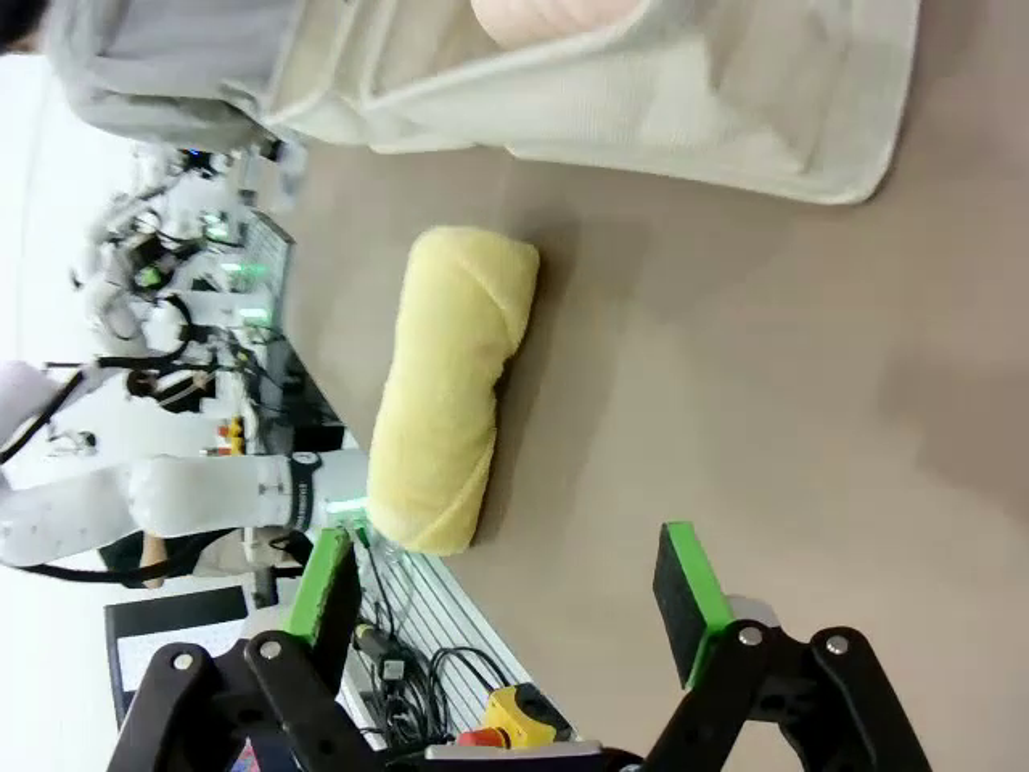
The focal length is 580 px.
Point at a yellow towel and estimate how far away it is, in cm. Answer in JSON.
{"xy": [470, 282], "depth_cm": 32.8}
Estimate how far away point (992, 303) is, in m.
0.151
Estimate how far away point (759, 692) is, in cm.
8.9
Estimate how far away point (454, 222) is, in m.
0.457
